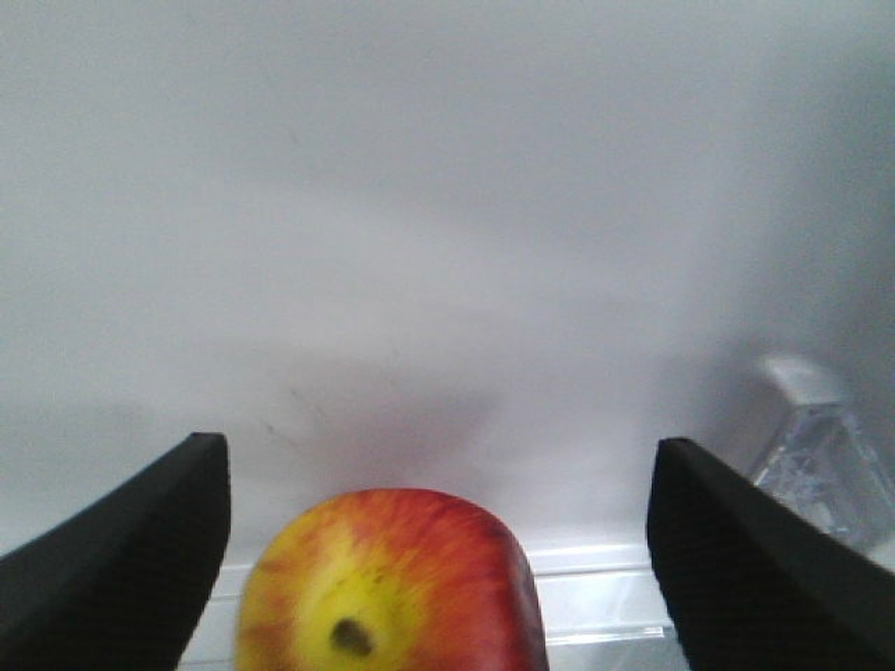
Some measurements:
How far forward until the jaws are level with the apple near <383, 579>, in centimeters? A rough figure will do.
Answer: 2
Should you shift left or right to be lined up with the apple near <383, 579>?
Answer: left
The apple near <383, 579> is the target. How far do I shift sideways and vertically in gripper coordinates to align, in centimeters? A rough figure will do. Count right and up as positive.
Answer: (-1, -4)
